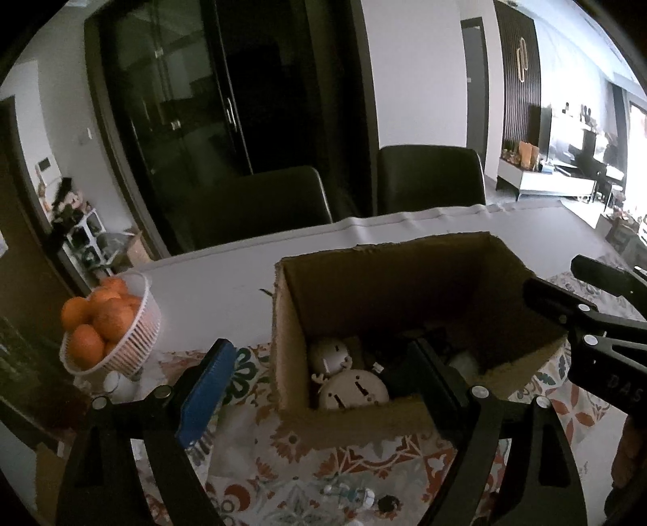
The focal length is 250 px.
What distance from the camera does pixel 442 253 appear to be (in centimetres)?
23.2

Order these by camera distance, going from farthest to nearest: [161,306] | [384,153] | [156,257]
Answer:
1. [156,257]
2. [384,153]
3. [161,306]

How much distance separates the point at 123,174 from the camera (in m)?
1.06

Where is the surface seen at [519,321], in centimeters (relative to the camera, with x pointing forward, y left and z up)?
(18.7, -20.0, -4.7)

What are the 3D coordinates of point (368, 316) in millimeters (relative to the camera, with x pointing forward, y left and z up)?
(286, -56, -48)

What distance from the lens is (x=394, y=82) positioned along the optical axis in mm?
949

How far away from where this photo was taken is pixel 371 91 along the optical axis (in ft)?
3.21

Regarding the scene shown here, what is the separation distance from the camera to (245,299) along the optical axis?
416 mm

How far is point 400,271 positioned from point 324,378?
139 millimetres

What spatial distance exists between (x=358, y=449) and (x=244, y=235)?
1.740 feet

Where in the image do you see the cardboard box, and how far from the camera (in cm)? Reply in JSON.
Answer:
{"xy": [404, 278], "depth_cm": 25.1}

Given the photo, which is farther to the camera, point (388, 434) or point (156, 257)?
point (156, 257)

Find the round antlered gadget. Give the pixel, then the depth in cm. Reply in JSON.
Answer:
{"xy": [354, 390], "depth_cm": 22.6}

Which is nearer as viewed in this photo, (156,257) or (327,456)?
(327,456)

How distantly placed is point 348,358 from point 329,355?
0.071 ft

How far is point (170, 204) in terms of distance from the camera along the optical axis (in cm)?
137.3

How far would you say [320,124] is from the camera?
1266mm

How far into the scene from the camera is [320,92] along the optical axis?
1137mm

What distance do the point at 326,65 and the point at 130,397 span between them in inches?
62.59
